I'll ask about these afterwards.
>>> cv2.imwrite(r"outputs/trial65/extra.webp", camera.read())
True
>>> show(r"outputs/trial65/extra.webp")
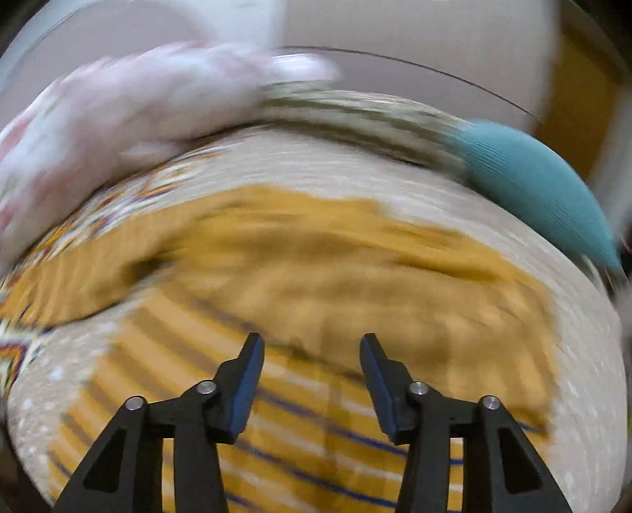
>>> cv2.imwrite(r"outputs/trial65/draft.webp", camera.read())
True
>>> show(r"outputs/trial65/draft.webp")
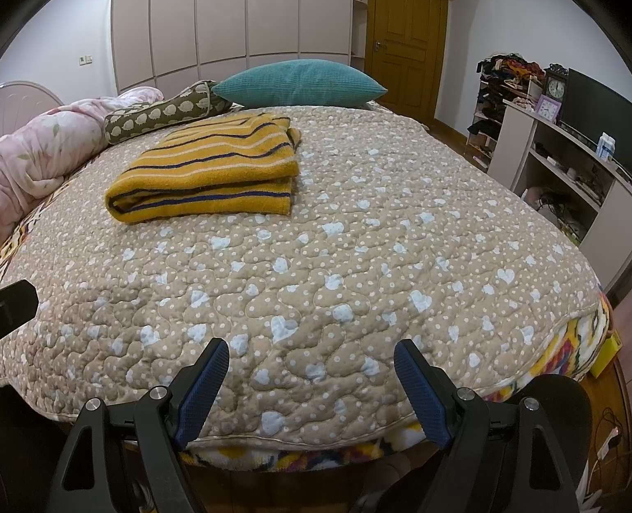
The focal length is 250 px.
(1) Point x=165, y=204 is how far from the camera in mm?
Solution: 217
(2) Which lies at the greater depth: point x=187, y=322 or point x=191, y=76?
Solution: point x=191, y=76
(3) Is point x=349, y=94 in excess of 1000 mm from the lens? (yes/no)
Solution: No.
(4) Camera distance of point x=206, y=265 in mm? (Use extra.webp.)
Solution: 220
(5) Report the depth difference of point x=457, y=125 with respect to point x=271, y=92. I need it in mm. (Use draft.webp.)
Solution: 1804
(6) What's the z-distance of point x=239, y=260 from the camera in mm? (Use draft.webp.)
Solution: 188
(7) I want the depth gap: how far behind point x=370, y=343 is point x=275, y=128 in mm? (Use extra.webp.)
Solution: 415
